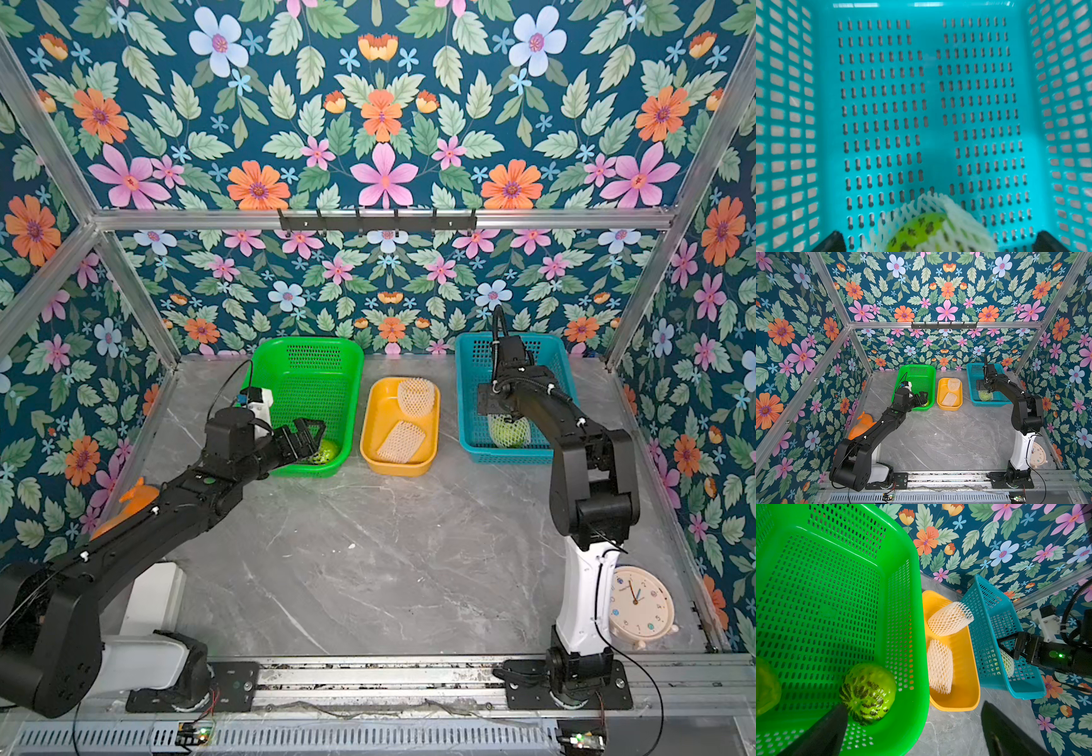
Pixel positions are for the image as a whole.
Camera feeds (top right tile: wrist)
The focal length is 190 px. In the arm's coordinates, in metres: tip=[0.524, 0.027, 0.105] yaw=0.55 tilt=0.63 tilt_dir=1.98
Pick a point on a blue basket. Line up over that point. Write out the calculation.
Blue basket: pixel (888, 98)
Spot straight below the gripper: (934, 238)
Error right in the picture ≈ -0.037 m
Error up in the picture ≈ 0.092 m
Picture right, in the arm's axes = (cos(yaw), sin(yaw)) = (cos(0.55), sin(0.55)) = (0.853, 0.523)
Picture up, in the arm's axes = (-sin(yaw), cos(yaw)) = (-0.523, 0.853)
Move = error right * picture right + error up * picture up = -0.037 * (0.853, 0.523) + 0.092 * (-0.523, 0.853) = (-0.080, 0.059) m
Target = tip + move = (0.524, 0.027) + (-0.080, 0.059) = (0.444, 0.086) m
Length of the move = sqrt((-0.080)^2 + 0.059^2) = 0.099 m
Already lined up (within 0.02 m)? 0.099 >= 0.02, so no
